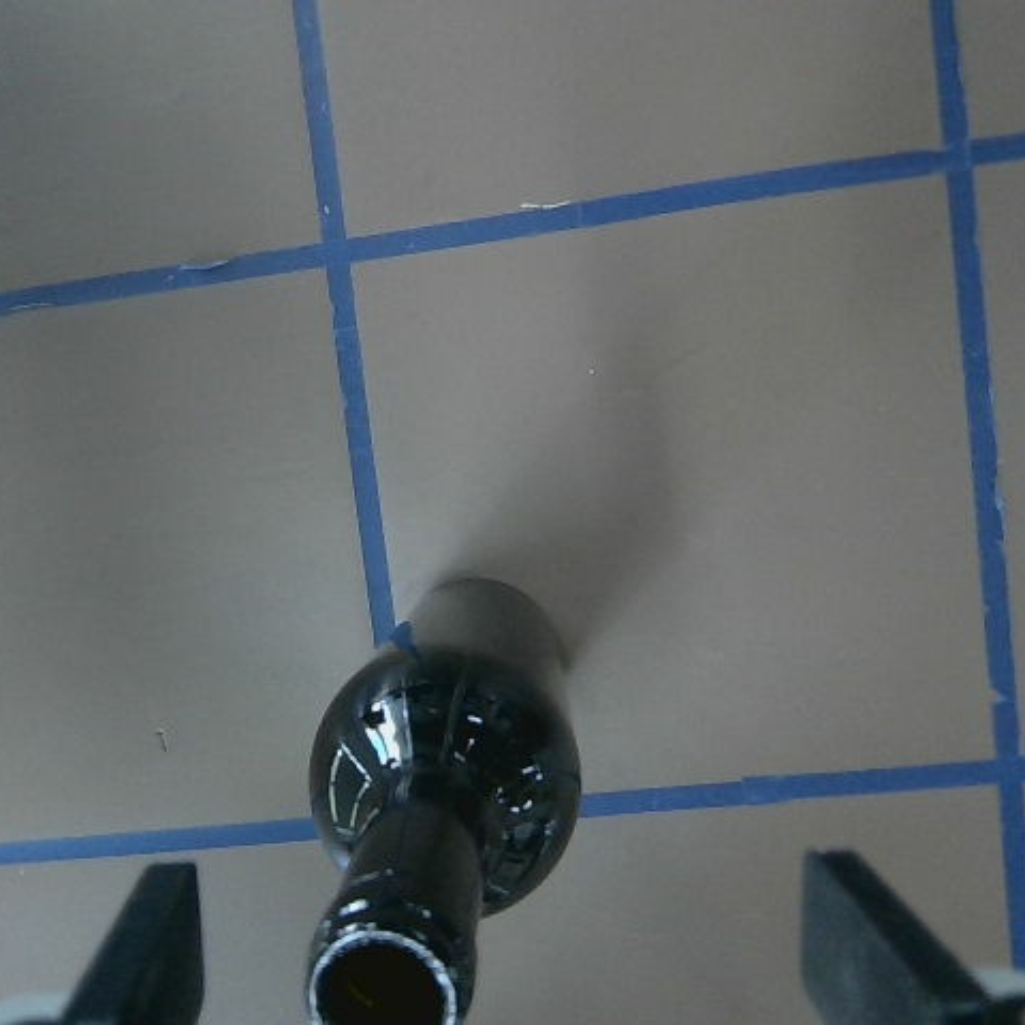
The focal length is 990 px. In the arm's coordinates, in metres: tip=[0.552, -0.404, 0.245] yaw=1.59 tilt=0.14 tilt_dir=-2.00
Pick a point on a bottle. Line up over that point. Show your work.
Bottle: at (449, 748)
Spot straight below the gripper: (515, 742)
Error right in the image ≈ -0.015 m
Error up in the image ≈ 0.001 m
Image right, in the arm's axes = (cos(yaw), sin(yaw)) = (cos(1.59), sin(1.59)) = (-0.019, 1.000)
Image up, in the arm's axes = (-sin(yaw), cos(yaw)) = (-1.000, -0.019)
Move = error right × image right + error up × image up = -0.015 × (-0.019, 1.000) + 0.001 × (-1.000, -0.019) = (-0.001, -0.015) m
Target = tip + move = (0.552, -0.404) + (-0.001, -0.015) = (0.551, -0.419) m
Distance to move = √((-0.001)² + (-0.015)²) = 0.015 m
Lined up to begin with (within 0.02 m)? 0.015 < 0.02, so yes
